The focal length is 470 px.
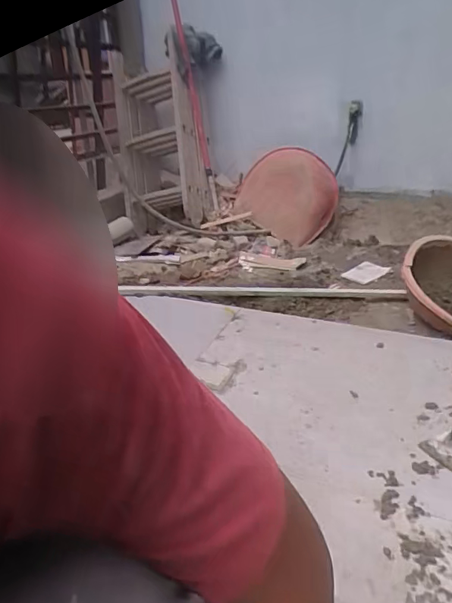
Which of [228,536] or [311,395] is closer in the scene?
[228,536]

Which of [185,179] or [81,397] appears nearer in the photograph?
[81,397]

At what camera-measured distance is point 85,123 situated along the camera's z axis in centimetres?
175.5

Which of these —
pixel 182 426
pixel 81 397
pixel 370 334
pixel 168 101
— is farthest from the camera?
pixel 168 101

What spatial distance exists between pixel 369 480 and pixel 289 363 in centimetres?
36.5

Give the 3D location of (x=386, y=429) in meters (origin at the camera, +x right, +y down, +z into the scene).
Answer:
(0.305, 0.243, 0.886)

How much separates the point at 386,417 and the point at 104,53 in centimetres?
150.2

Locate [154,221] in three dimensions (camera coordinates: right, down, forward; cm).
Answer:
(-28.4, -31.8, 184.6)

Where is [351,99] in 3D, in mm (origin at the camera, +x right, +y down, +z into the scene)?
(453, -731, 1684)

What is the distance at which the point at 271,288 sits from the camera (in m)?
1.45

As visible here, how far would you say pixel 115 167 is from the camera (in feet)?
6.01

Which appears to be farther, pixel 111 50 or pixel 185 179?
pixel 185 179

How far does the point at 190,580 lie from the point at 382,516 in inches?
23.60

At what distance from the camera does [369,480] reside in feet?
2.54

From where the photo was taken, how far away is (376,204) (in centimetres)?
204.4

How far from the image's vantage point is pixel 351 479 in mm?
777

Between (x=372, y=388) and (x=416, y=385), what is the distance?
0.330ft

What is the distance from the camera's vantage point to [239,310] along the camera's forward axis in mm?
1326

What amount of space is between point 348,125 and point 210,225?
704 mm

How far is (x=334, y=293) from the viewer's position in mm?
1494

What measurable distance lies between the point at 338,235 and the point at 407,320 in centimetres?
70.2

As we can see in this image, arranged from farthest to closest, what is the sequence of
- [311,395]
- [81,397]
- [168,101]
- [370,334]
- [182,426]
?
[168,101] > [370,334] > [311,395] > [182,426] > [81,397]

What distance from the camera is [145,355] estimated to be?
189mm
